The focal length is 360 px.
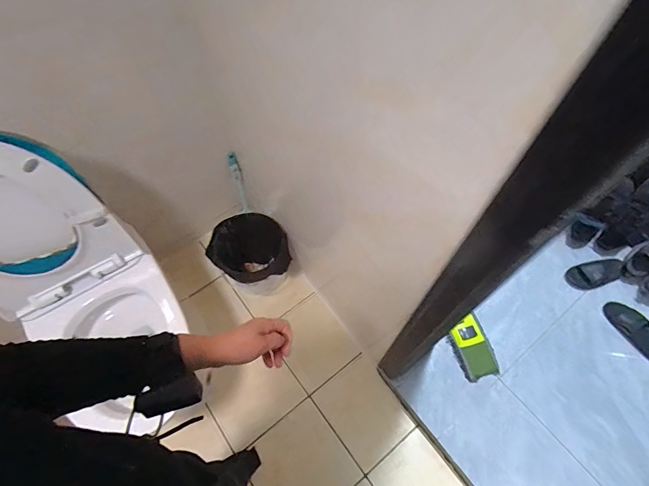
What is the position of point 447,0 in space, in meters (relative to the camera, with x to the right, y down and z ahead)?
(0.313, -0.616, 0.921)

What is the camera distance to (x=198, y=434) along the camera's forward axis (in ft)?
3.79

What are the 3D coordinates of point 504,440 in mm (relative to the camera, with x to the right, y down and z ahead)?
(592, 651, 1191)

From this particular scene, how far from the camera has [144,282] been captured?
1098mm

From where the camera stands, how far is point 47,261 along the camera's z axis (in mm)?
910

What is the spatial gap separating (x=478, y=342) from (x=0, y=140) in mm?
1453

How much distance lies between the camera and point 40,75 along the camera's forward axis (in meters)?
0.72

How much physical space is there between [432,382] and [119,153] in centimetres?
124.6

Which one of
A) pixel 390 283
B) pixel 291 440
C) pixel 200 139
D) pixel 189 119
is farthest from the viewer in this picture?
pixel 390 283

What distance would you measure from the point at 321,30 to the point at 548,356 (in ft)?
4.23

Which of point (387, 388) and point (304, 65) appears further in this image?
point (387, 388)

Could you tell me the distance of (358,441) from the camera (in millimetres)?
1232

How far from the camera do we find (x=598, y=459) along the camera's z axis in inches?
44.67

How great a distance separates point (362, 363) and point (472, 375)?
38.2 centimetres

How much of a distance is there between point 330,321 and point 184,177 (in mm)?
765

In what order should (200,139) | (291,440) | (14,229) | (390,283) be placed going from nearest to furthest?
(14,229)
(200,139)
(291,440)
(390,283)

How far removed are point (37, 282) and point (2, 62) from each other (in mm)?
531

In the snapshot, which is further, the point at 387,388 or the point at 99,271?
the point at 387,388

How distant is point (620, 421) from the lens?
1190 mm

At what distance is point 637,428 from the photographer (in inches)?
47.18

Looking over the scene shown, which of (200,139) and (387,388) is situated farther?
(387,388)

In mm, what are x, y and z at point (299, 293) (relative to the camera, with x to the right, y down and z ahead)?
(-102, 203, 1467)

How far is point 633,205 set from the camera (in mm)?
1348
